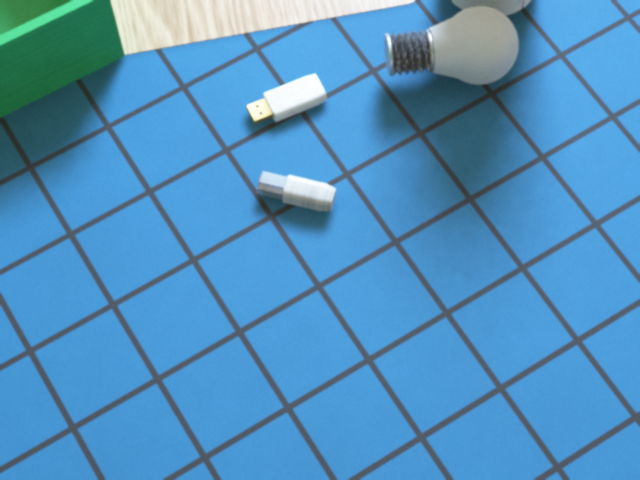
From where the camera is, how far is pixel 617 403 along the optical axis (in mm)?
688

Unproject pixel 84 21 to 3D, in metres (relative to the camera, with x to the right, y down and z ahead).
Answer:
(-0.134, -0.124, 0.735)

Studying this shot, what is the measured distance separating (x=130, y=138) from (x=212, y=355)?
145mm

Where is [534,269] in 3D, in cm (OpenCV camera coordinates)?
(12.0, 1.6, 72.2)

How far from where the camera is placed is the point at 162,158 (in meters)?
0.75

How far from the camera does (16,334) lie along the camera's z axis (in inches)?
27.87

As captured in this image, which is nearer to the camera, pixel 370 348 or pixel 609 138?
pixel 370 348

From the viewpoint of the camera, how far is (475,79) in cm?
75.0

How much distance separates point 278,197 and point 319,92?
0.07 m

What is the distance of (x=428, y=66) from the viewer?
750 mm

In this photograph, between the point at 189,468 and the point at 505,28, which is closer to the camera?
the point at 189,468

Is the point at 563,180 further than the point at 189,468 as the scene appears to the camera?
Yes

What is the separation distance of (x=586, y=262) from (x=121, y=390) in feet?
0.87

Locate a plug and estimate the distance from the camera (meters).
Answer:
(288,100), 0.759 meters

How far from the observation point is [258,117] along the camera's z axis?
0.76 m

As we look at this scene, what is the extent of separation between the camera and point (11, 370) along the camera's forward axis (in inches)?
27.52

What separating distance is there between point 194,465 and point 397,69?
0.843 feet

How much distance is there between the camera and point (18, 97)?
760 mm
